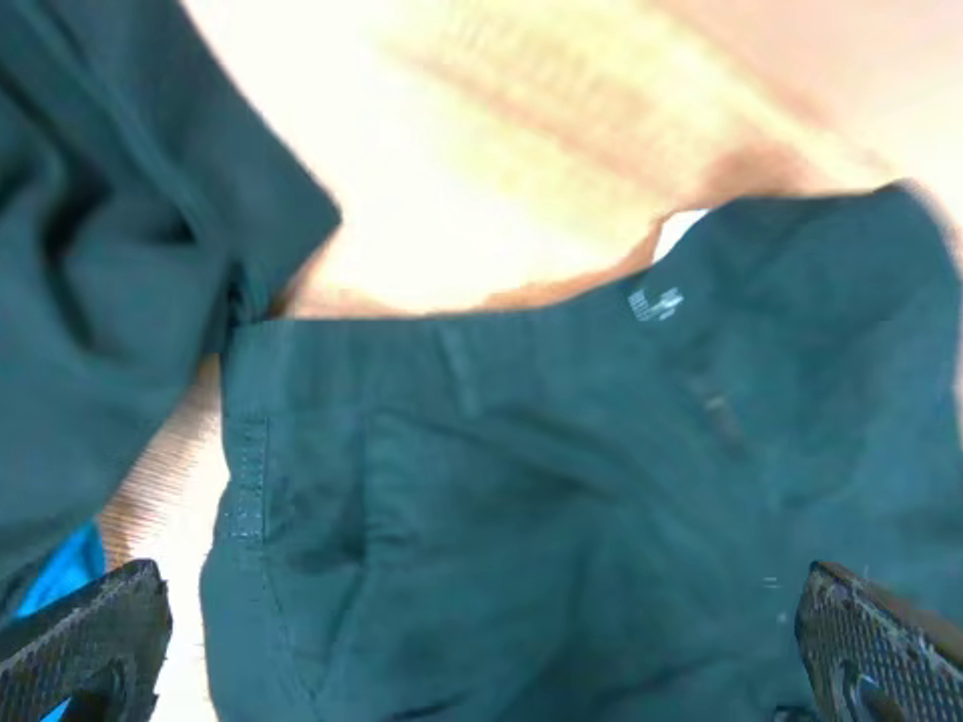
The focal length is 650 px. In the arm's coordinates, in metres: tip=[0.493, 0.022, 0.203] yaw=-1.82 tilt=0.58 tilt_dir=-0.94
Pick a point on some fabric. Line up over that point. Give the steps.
Fabric: pixel (548, 488)
Spot straight below the gripper: (302, 429)
Offset right in the image ≈ 0.126 m
Offset up in the image ≈ -0.035 m
Image right, in the arm's axes = (cos(yaw), sin(yaw)) = (cos(-1.82), sin(-1.82)) = (-0.247, -0.969)
Image up, in the arm's axes = (-sin(yaw), cos(yaw)) = (0.969, -0.247)
Move = offset right × image right + offset up × image up = 0.126 × (-0.247, -0.969) + (-0.035) × (0.969, -0.247) = (-0.065, -0.113) m
Goal = tip + move = (0.493, 0.022) + (-0.065, -0.113) = (0.428, -0.091) m
Distance to move = √((-0.065)² + (-0.113)²) = 0.130 m
Lined up already (within 0.02 m)? 0.130 ≥ 0.02, so no
